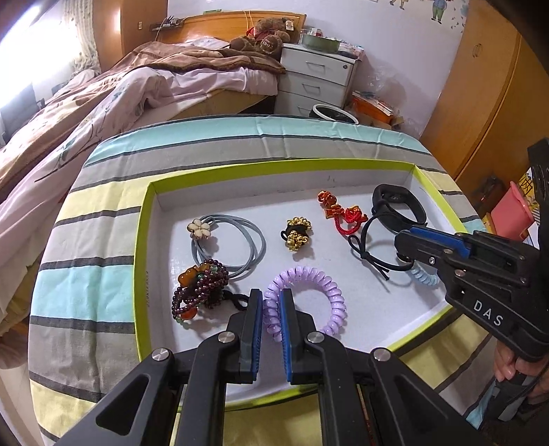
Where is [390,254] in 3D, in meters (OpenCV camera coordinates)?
(0.099, 0.025, 0.164)

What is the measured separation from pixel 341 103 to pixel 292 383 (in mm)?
1263

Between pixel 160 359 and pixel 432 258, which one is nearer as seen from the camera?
pixel 160 359

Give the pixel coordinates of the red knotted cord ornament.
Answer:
[340,213]

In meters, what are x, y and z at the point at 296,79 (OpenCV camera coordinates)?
(0.124, -0.808, 1.004)

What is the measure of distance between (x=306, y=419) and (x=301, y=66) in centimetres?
129.3

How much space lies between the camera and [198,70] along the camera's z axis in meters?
0.68

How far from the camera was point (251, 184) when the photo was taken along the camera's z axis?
0.17 metres

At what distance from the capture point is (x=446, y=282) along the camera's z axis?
0.10m

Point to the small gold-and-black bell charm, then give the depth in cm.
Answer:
(297,234), 14.7 cm

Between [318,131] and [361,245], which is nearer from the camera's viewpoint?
[361,245]

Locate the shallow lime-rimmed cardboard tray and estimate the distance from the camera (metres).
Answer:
(142, 240), 0.116 metres

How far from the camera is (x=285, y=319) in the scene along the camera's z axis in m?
0.09

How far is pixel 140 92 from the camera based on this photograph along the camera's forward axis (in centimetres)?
43.1

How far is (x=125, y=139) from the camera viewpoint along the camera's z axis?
0.23 metres

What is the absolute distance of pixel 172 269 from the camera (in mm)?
134

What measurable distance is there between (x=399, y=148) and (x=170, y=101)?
69.2 cm

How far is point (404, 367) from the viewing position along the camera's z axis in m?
0.05

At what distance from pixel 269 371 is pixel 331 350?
56 mm

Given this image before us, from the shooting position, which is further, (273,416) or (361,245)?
(361,245)

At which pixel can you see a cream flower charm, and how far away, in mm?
[199,229], 139 mm
